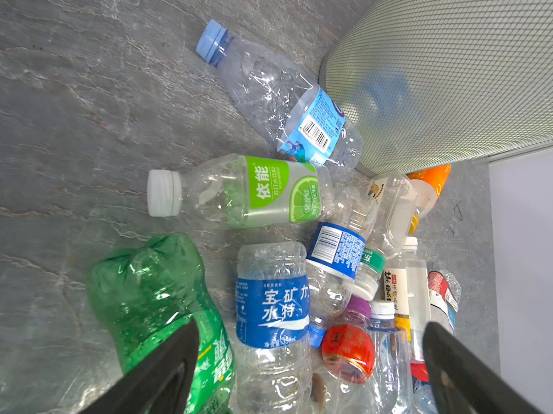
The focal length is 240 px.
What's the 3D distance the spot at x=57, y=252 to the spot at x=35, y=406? I get 86 millimetres.
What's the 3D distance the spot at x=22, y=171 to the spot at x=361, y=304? I get 314 millimetres.
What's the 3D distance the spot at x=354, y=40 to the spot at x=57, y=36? I get 278 millimetres.
